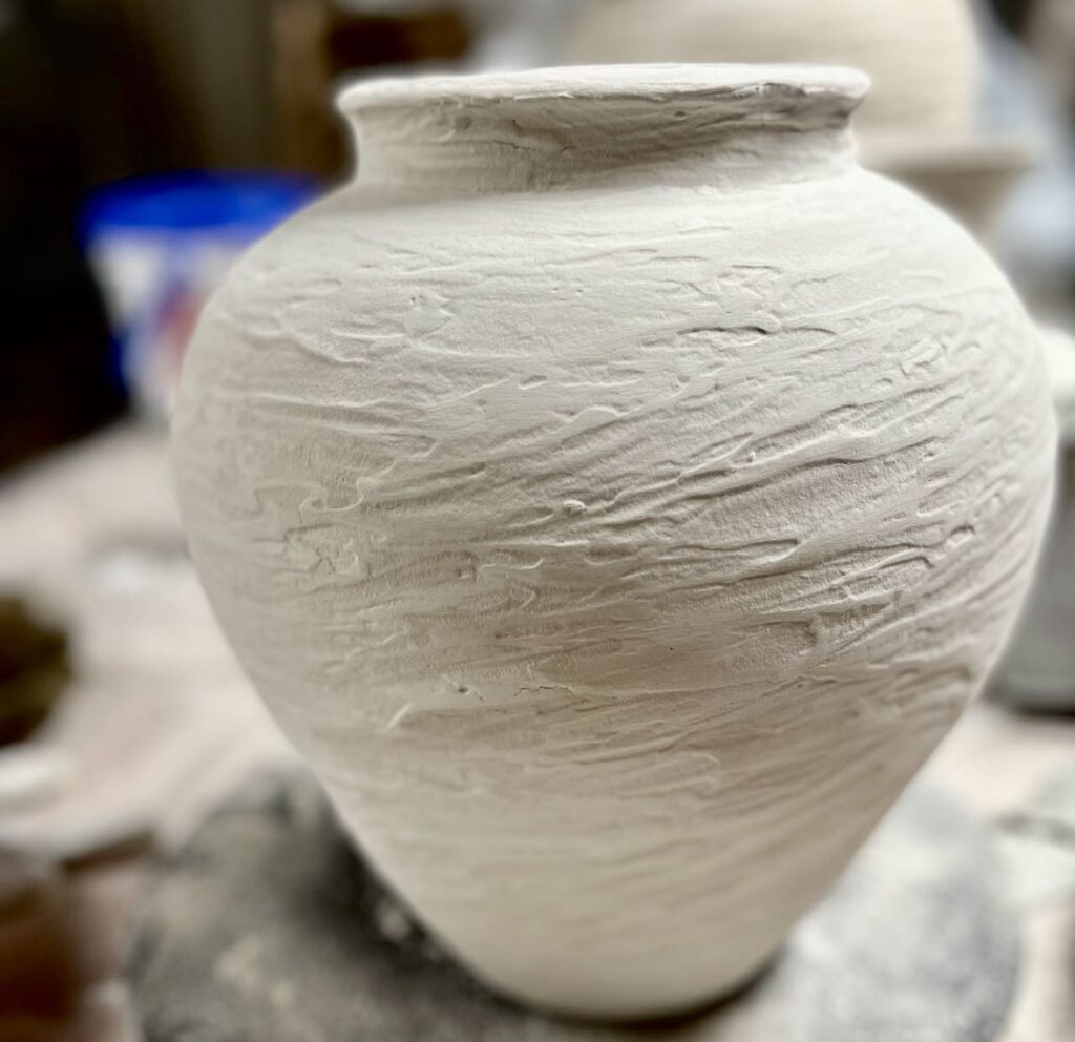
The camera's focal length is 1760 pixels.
Estimate the camera's range to the surface at (457, 198). Measure in centimetres. Reply in plain English.
Along the camera's viewing axis, the surface at (457, 198) is 55.7 cm out.
Estimate the camera's range to the white ceramic vase near (613, 504). Measure in centimetres. Reply in plain English.
Along the camera's viewing axis, the white ceramic vase near (613, 504) is 51.3 cm out.
Estimate the camera's range to the surface at (933, 866). Measure in centimetres. Reply in plain English.
Along the camera's viewing axis, the surface at (933, 866) is 75.2 cm out.
Estimate the camera's range to the surface at (834, 391). Measure in centimetres. Reply in plain English.
Along the camera's viewing axis, the surface at (834, 391) is 52.2 cm out.
Estimate the camera's range to the surface at (673, 375). Measure in centimetres. Reply in plain English.
Along the camera's viewing axis, the surface at (673, 375) is 51.5 cm out.
How far is the white ceramic vase near (613, 504) to the surface at (457, 198) in centimetres? Reply in plain English.
Taking depth into account, the white ceramic vase near (613, 504) and the surface at (457, 198) are 11.7 cm apart.
